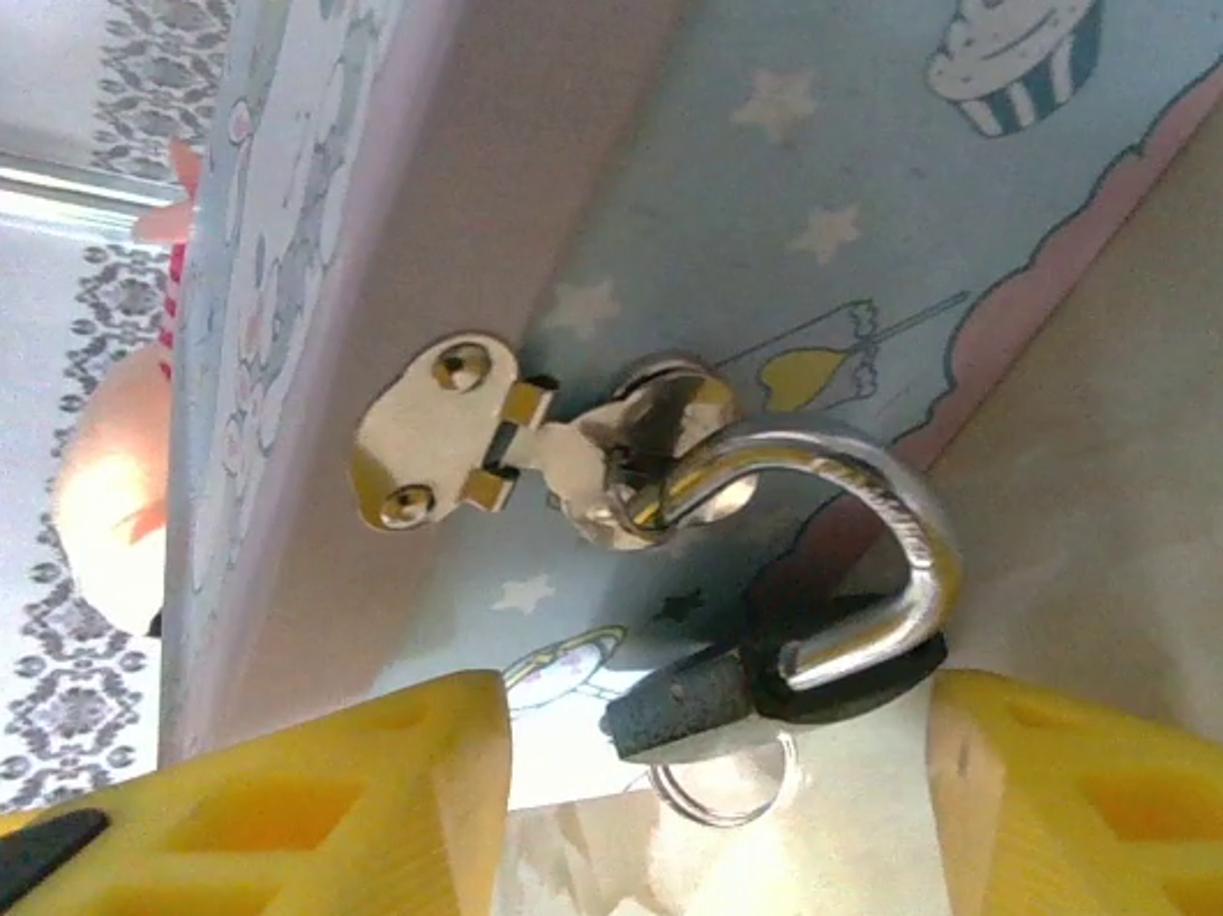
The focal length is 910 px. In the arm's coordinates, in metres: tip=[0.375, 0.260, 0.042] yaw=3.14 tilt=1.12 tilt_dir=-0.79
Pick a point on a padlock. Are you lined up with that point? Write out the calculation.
Padlock: pixel (811, 670)
Going straight down, the gripper lands at: (756, 714)
Offset right in the picture: about 0.006 m
Offset up in the picture: about 0.005 m
Picture right, in the arm's axes = (cos(yaw), sin(yaw)) = (cos(3.14), sin(3.14)) = (-1.000, 0.002)
Picture up, in the arm's axes = (-sin(yaw), cos(yaw)) = (-0.002, -1.000)
Move = offset right * picture right + offset up * picture up = 0.006 * (-1.000, 0.002) + 0.005 * (-0.002, -1.000) = (-0.006, -0.005) m
Goal = tip + move = (0.375, 0.260) + (-0.006, -0.005) = (0.369, 0.255) m
Length of the move = sqrt((-0.006)^2 + (-0.005)^2) = 0.008 m
Lined up (within 0.02 m)? 0.008 < 0.02, so yes
